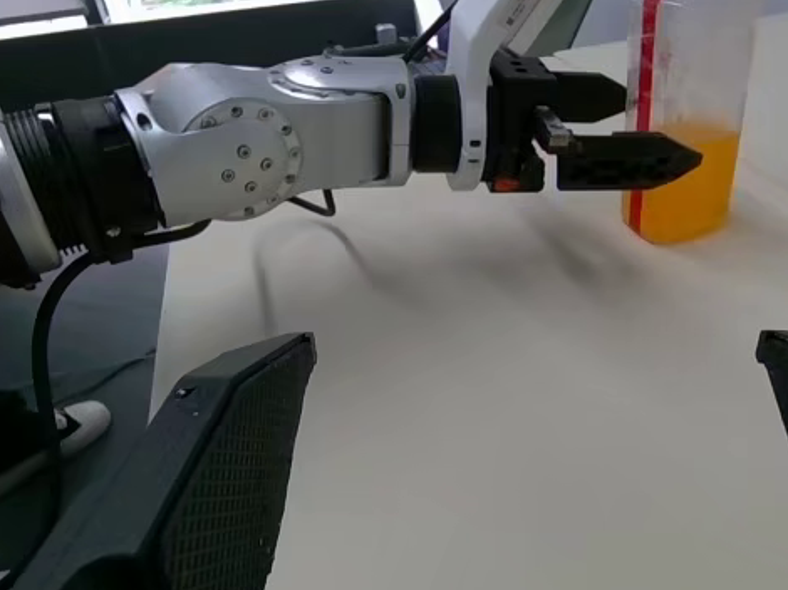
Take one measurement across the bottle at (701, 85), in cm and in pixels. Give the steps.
Physical span ≈ 6.2 cm
Opposite edges: (629, 79), (744, 89)
Apparent span = sqrt((744 - 629)^2 + (89 - 79)^2) = 115 px
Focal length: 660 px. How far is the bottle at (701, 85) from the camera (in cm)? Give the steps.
Distance from the camera = focal length * physical span / apparent span = 660 * 6.2 / 115 = 35.6 cm
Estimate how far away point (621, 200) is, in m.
0.41
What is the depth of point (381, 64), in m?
0.32
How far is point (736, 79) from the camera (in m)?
0.35
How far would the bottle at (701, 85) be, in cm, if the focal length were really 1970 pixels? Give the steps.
Distance from the camera = focal length * physical span / apparent span = 1970 * 6.2 / 115 = 106.2 cm
